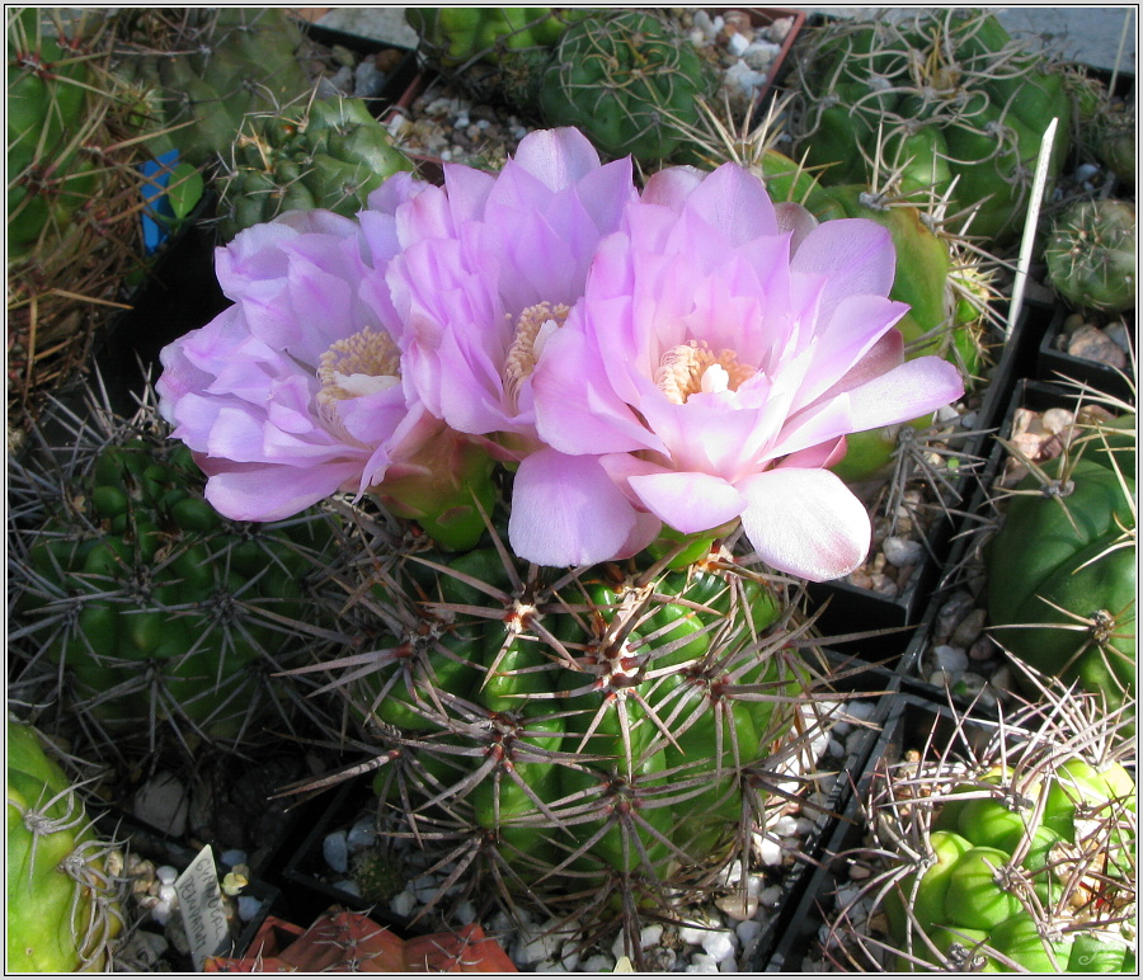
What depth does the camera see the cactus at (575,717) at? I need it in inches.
Roughly 9.8 inches.
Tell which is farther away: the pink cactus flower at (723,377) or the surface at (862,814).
The surface at (862,814).
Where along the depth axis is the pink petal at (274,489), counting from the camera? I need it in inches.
Roughly 8.3 inches.
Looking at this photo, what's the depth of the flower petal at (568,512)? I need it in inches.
Roughly 7.8 inches.
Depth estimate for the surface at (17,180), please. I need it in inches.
Roughly 14.4 inches.
